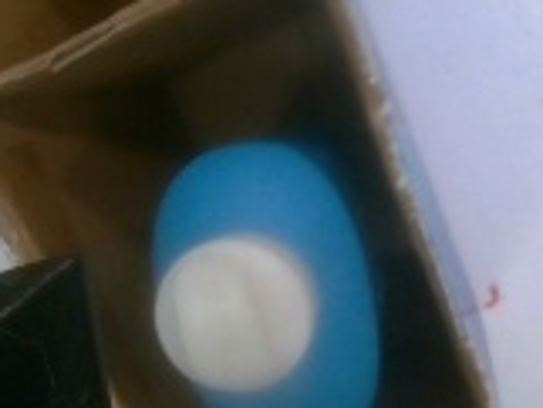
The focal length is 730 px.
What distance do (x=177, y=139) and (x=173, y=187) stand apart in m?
0.143

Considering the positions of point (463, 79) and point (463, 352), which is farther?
point (463, 79)

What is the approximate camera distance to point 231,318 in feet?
0.482

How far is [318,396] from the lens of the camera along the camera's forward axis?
0.580 ft

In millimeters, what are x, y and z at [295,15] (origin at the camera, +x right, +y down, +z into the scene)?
(12, -82, 327)

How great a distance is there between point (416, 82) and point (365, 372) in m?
0.177

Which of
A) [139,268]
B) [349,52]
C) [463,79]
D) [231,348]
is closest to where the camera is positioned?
[231,348]

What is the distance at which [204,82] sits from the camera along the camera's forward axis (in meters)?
0.339

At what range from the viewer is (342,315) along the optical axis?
0.561 feet

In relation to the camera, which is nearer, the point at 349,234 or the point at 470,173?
the point at 349,234

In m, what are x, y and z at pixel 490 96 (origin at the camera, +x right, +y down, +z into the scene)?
(0.098, -0.048, 0.320)

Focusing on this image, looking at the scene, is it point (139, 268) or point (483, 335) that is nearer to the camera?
point (139, 268)

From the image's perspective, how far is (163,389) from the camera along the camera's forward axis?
0.750 feet

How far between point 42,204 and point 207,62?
14.7 cm

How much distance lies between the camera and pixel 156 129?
1.016 ft

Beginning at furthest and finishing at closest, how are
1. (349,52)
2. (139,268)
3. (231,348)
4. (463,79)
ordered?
(463,79)
(139,268)
(349,52)
(231,348)

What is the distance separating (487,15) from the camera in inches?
12.42

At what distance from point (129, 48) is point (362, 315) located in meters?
0.097

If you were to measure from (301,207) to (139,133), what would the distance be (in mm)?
134

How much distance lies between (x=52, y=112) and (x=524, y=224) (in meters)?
0.205

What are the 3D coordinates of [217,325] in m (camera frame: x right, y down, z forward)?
(-0.010, 0.024, 0.147)

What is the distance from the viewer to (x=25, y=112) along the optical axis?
218mm

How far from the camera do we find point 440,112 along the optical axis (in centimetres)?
32.5
